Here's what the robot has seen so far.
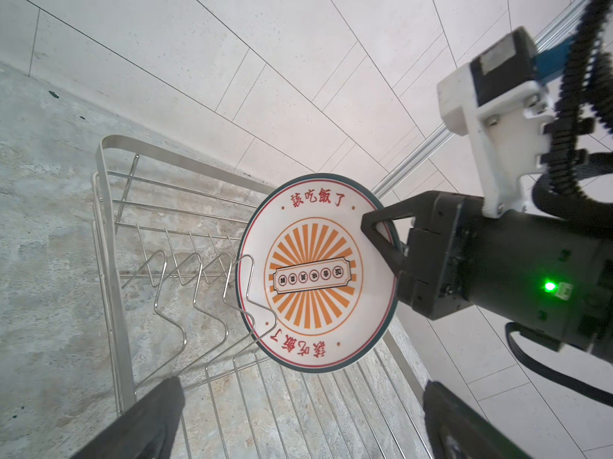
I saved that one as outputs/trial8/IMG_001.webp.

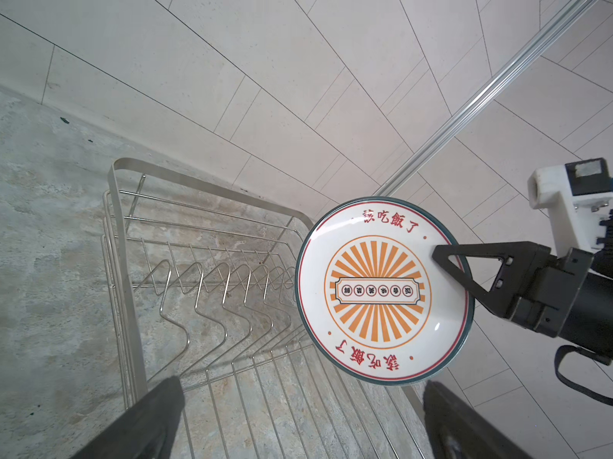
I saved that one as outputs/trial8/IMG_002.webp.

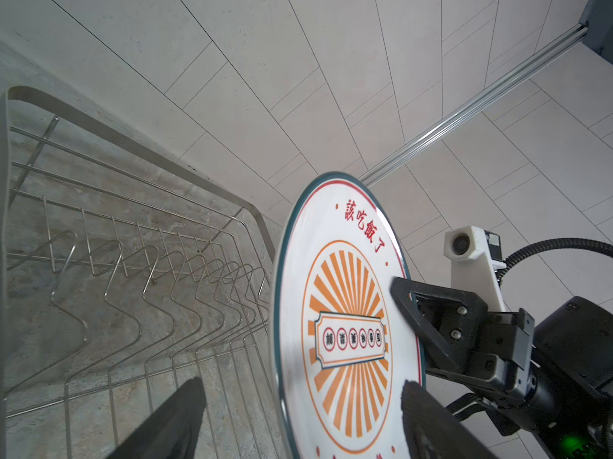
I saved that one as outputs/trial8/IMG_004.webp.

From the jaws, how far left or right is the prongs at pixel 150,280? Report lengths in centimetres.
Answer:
Left 18 cm.
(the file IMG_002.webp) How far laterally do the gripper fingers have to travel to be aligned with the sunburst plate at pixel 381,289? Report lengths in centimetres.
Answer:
Right 9 cm.
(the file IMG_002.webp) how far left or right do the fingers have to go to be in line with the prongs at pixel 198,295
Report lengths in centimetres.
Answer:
Left 13 cm.
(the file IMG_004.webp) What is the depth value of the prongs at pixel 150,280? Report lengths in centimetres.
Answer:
Approximately 31 cm.
